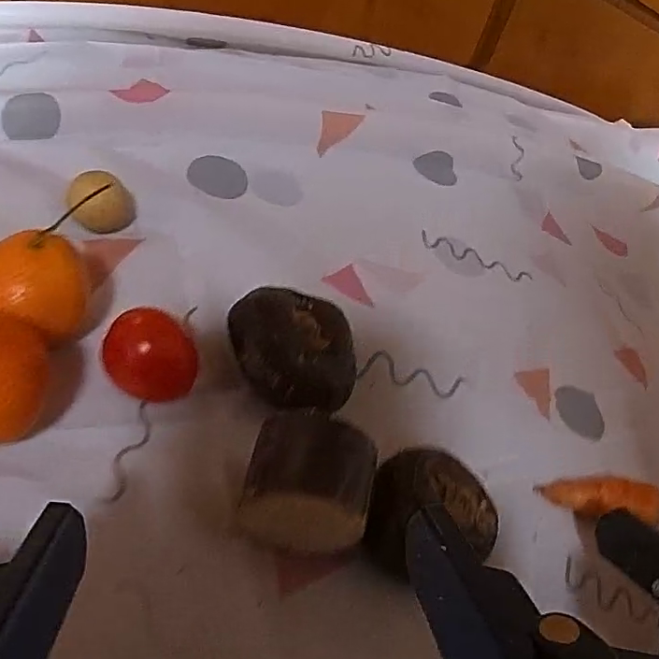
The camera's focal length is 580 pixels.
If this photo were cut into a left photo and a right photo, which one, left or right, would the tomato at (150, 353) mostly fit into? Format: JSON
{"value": "left"}
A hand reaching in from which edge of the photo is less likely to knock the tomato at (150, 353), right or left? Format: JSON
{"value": "right"}
